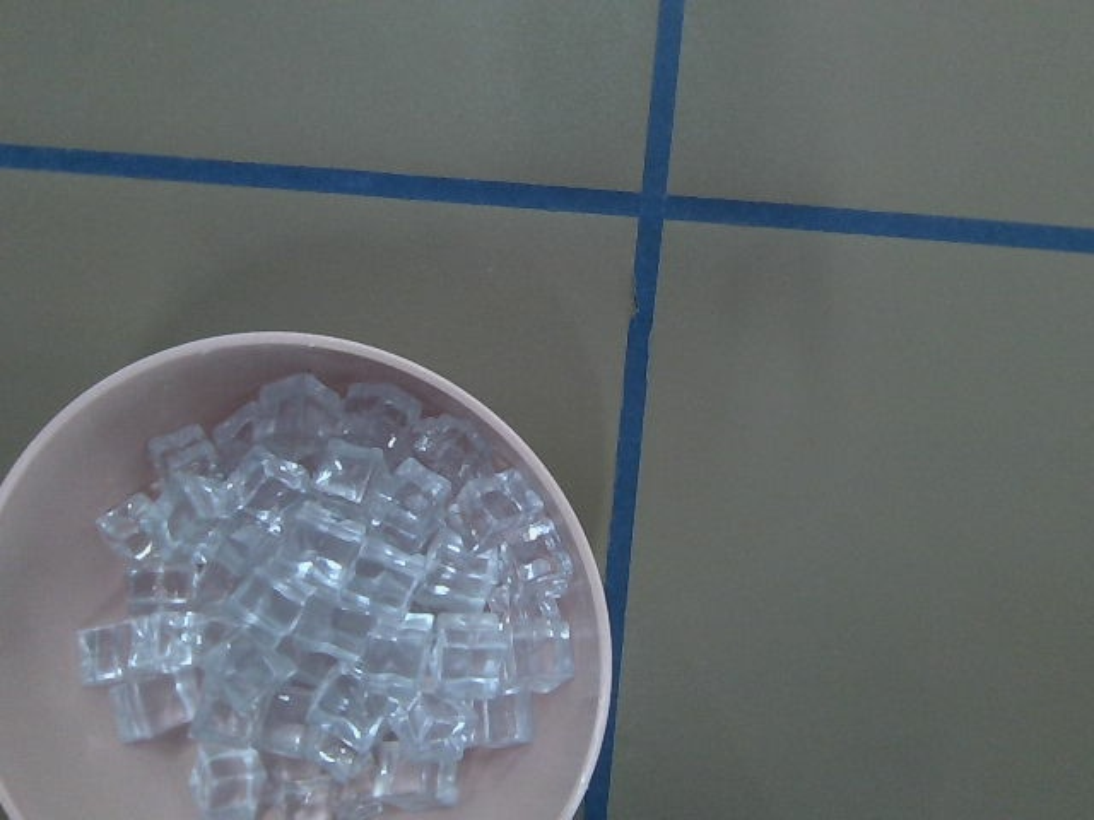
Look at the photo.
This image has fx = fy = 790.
<question>I'm about to grab the ice at pixel (158, 704). How wide is it in mm? Number only.</question>
<answer>21</answer>
<question>How long is the ice at pixel (158, 704) in mm? Number only.</question>
<answer>30</answer>
